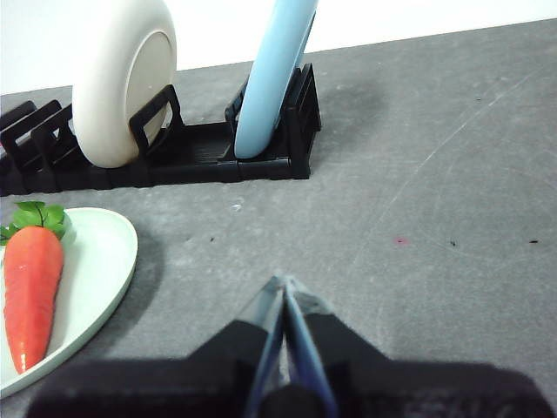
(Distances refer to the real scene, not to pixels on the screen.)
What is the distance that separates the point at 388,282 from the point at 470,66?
1.320ft

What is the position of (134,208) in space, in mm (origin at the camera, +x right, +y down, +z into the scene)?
(-158, 1, 412)

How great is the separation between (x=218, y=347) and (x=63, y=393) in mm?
35

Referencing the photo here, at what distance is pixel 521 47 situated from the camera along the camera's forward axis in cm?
55.2

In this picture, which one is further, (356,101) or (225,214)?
(356,101)

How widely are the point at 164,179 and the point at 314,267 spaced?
0.738 ft

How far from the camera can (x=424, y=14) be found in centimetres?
66.3

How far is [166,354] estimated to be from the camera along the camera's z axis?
0.258 metres

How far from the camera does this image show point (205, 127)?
0.504 metres

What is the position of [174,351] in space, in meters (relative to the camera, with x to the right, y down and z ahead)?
(-0.073, 0.094, 0.258)

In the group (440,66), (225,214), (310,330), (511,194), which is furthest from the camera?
(440,66)

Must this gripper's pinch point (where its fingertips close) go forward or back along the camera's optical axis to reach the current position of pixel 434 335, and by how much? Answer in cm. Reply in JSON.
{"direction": "forward", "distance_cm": 9.7}

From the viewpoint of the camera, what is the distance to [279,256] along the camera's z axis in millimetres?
310

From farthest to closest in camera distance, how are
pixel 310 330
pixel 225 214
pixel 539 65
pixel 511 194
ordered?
pixel 539 65 → pixel 225 214 → pixel 511 194 → pixel 310 330

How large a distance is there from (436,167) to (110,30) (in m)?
0.312

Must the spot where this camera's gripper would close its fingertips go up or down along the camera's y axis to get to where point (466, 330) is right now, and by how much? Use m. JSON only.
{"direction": "down", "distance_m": 0.045}

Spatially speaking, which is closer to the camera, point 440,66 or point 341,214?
point 341,214

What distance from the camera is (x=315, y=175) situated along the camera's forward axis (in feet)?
1.293

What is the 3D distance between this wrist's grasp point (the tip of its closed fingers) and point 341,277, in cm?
15.4

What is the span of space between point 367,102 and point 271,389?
1.504 ft

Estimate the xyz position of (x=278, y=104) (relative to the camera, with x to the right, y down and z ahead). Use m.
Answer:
(-0.006, -0.091, 0.345)

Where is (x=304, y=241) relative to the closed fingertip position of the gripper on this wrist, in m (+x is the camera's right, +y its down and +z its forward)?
(0.015, 0.002, 0.185)

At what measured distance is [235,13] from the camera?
2.341 feet

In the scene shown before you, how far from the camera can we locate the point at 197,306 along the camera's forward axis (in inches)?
11.26

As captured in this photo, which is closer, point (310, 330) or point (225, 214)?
point (310, 330)

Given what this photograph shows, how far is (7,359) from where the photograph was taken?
0.901 feet

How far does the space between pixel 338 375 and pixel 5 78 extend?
108.5cm
